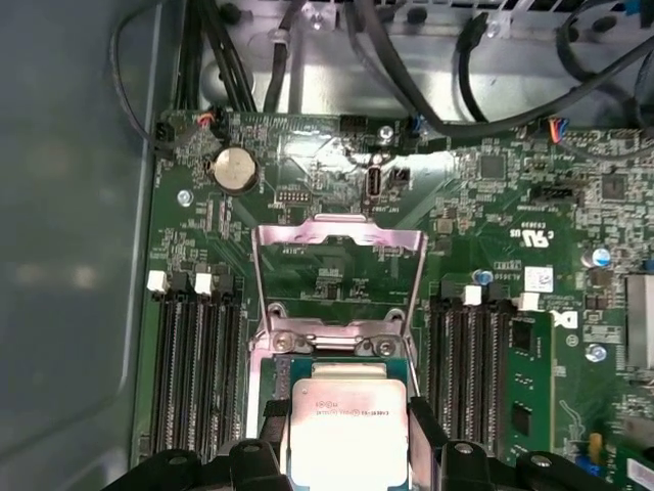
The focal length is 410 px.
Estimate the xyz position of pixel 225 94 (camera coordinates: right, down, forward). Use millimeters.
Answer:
(-53, -82, 214)

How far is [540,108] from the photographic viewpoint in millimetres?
186

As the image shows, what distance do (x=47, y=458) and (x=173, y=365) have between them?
0.060 m

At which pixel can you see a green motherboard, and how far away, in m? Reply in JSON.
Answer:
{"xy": [481, 195], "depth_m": 0.193}

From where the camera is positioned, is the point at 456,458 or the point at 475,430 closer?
the point at 456,458

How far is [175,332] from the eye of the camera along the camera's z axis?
0.612ft

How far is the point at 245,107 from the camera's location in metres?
0.210

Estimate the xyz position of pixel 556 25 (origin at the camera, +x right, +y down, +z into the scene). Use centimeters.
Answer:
(12.3, -11.9, 21.3)

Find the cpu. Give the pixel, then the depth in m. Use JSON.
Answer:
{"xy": [348, 431], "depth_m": 0.147}

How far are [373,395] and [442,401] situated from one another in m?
0.050

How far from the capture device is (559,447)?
0.181 metres

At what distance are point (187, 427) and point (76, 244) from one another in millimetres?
95

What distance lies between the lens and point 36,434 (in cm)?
12.7

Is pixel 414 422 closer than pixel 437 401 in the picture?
Yes

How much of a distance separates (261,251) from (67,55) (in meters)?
0.103

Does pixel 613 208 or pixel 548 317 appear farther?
pixel 613 208

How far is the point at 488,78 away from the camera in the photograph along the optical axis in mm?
211

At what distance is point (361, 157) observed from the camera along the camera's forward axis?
7.68 inches

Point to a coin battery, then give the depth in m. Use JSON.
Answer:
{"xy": [234, 170], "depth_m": 0.189}

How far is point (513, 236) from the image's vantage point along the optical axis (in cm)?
19.1
